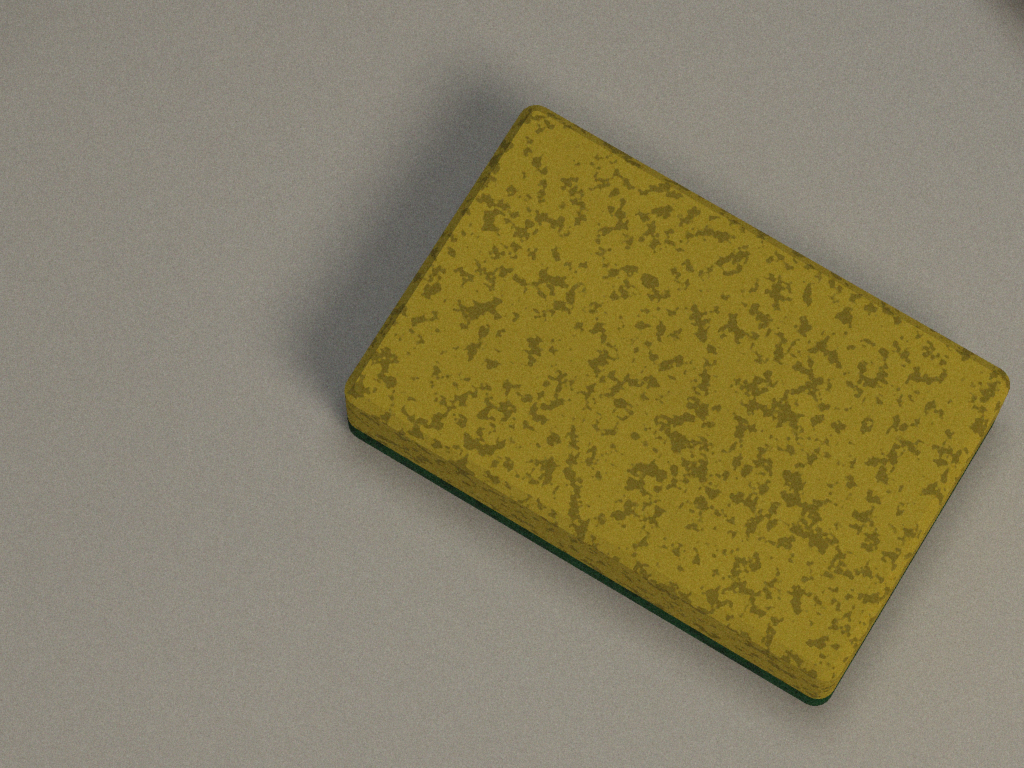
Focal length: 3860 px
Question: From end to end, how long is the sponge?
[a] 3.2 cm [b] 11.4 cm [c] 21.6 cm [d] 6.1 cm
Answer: b

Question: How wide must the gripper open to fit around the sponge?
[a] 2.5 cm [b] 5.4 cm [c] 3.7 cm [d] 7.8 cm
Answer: d

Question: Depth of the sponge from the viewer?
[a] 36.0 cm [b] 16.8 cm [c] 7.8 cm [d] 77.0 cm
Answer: d

